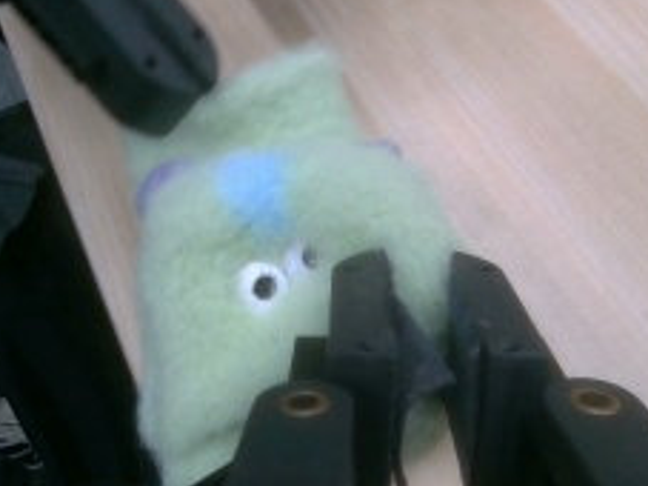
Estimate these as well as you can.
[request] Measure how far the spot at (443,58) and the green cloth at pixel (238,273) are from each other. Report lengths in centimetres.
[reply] 15.6 cm
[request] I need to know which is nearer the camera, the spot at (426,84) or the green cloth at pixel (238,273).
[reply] the green cloth at pixel (238,273)
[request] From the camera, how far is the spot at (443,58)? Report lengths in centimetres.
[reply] 22.8 cm
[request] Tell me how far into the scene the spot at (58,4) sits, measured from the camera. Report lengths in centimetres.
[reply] 13.8 cm
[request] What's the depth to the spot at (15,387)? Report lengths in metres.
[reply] 0.293 m
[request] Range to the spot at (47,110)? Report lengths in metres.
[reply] 0.248 m
